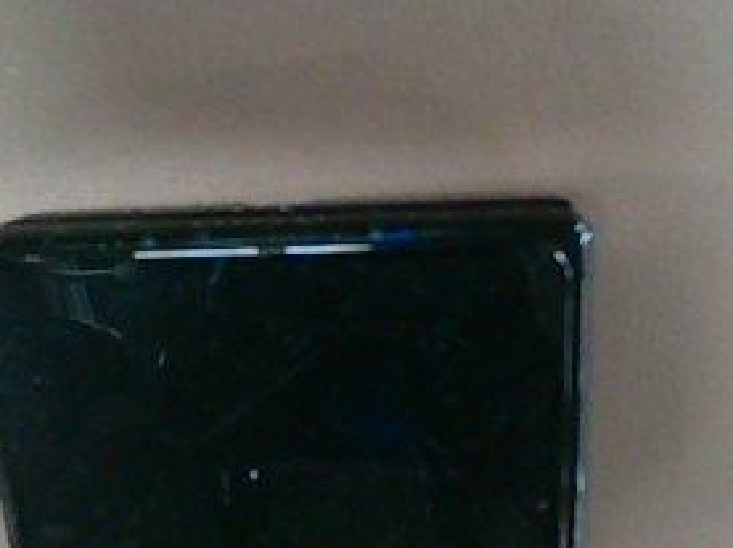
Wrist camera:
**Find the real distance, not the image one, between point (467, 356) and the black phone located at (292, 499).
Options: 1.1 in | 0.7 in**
1.1 in

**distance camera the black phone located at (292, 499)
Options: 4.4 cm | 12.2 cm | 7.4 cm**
12.2 cm

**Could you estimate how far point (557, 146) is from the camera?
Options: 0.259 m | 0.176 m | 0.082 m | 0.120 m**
0.120 m

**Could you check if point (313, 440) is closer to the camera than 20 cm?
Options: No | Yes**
Yes

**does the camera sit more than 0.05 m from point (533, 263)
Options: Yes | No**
Yes

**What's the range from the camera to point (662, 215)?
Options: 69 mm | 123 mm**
123 mm

